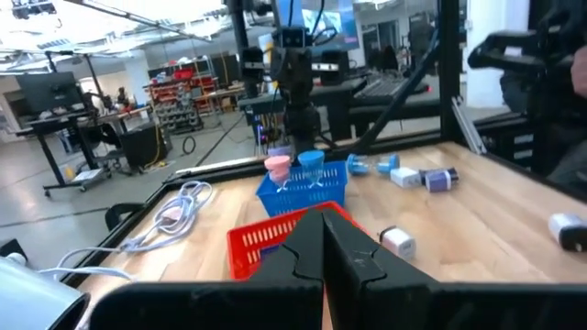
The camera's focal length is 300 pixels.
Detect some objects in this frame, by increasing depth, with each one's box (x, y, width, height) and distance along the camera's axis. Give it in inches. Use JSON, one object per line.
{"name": "white cylindrical object", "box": [0, 258, 90, 72], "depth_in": 9.3}
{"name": "red plastic basket", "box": [227, 202, 135, 78], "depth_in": 15.4}
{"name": "blue plastic basket", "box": [256, 161, 92, 56], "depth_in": 18.7}
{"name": "white small box", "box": [390, 168, 32, 21], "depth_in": 20.9}
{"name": "blue dumbbell", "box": [376, 154, 24, 21], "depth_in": 23.2}
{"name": "white cable", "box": [39, 181, 174, 99], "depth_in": 23.9}
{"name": "blue dumbbell", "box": [347, 154, 23, 21], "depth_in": 24.9}
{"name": "black keyboard", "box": [351, 77, 77, 29], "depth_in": 41.1}
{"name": "black computer monitor", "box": [16, 72, 67, 42], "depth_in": 127.2}
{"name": "red plastic basket", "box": [173, 69, 21, 11], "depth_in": 187.0}

